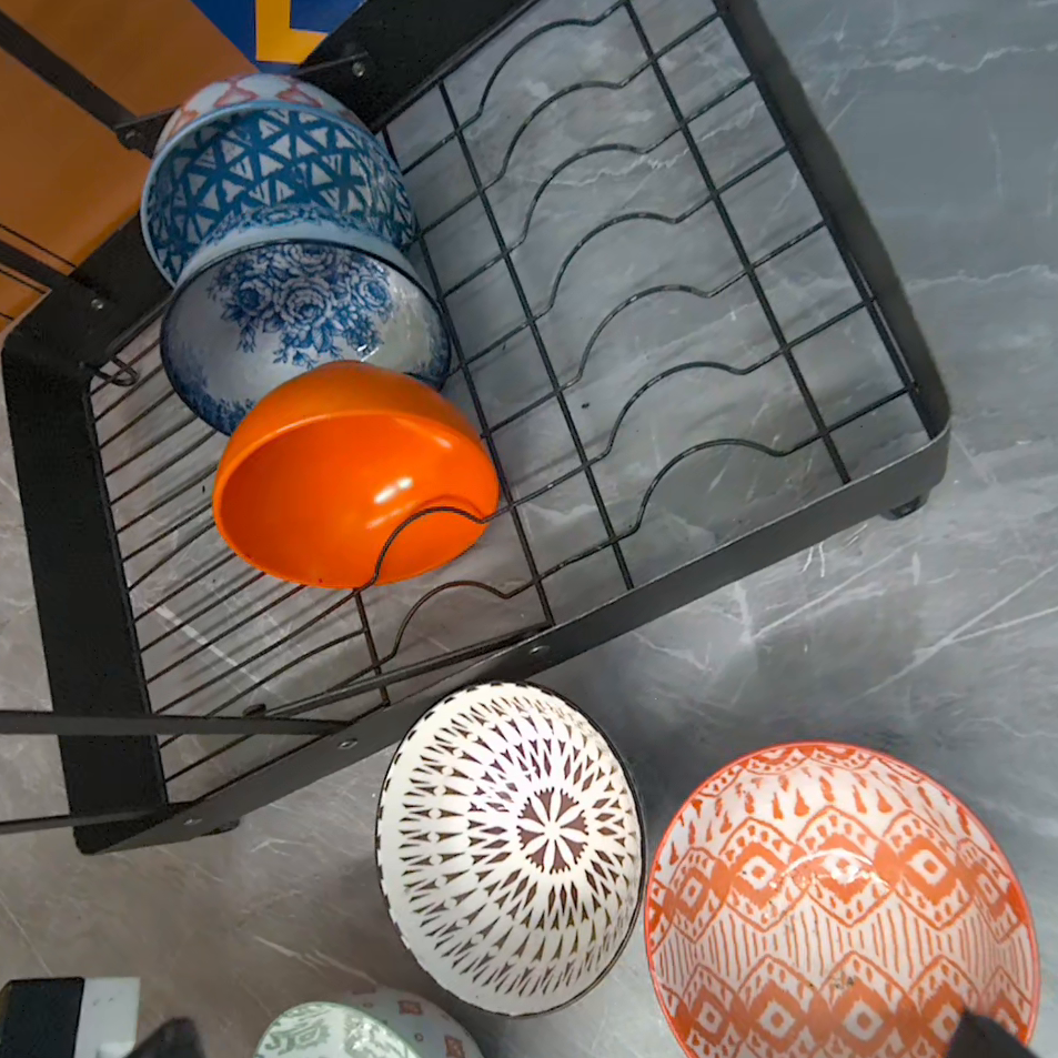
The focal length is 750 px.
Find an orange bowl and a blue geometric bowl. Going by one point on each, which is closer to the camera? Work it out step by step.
Orange bowl: pixel (352, 500), depth ≈ 33.1 cm
Blue geometric bowl: pixel (293, 162), depth ≈ 29.8 cm
Comparison: 29.8 < 33.1
Closer to the camera: blue geometric bowl
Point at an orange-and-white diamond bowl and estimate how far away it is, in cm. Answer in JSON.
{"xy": [834, 893], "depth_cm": 27.8}
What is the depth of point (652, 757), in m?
0.318
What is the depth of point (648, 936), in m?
0.255
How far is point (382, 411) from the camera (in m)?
0.269
